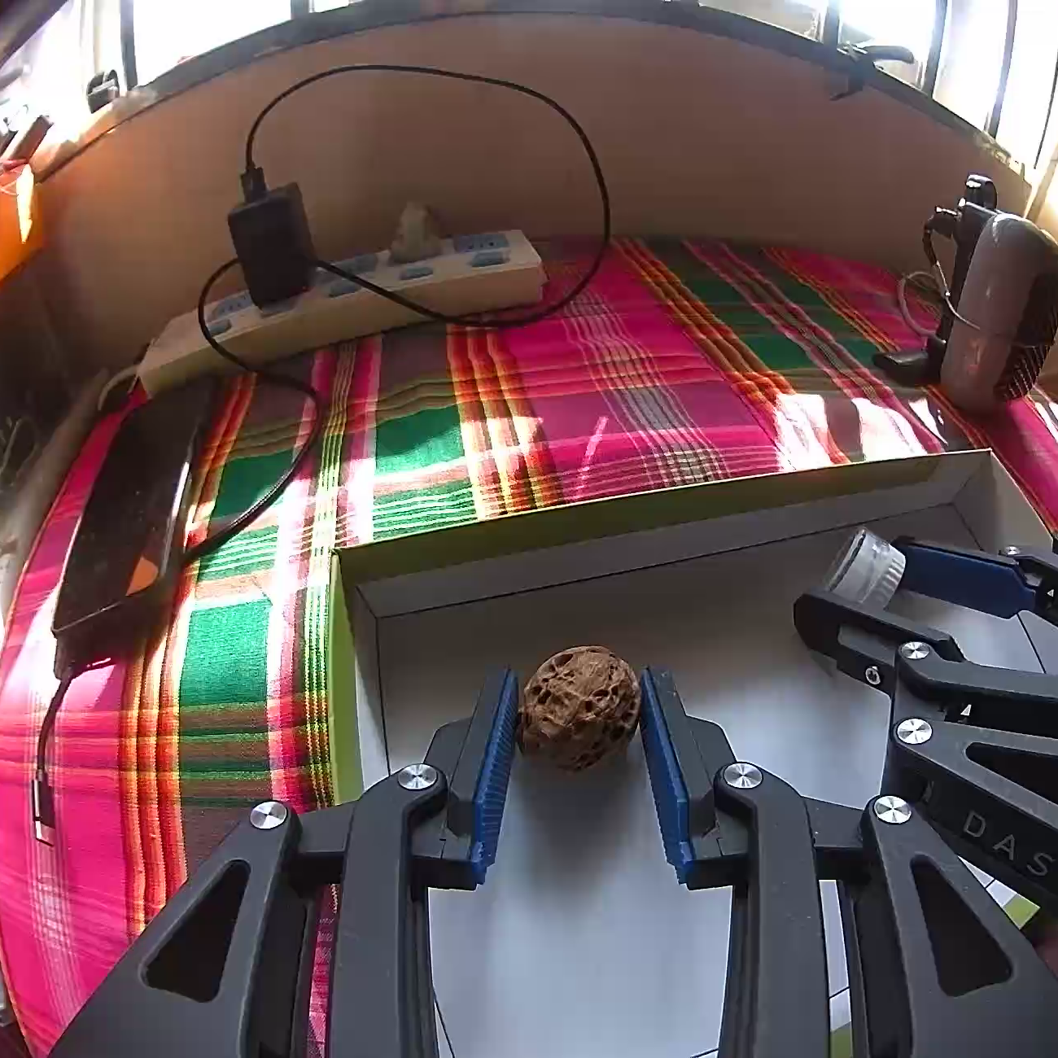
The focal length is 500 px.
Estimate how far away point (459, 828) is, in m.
0.071
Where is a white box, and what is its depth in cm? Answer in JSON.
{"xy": [658, 522], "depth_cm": 13.8}
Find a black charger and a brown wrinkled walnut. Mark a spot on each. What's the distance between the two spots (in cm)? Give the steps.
Black charger: at (271, 240), depth ≈ 19.9 cm
Brown wrinkled walnut: at (579, 707), depth ≈ 10.2 cm
Gap across the image ≈ 26.6 cm
Depth gap = 19.9 - 10.2 = 9.7 cm
Straight-line distance = √(gap across the image² + depth gap²) = √(26.6² + 9.7²) = 28.3 cm
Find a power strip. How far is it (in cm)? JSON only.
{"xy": [348, 302], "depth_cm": 22.6}
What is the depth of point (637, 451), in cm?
18.6
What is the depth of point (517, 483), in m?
0.175
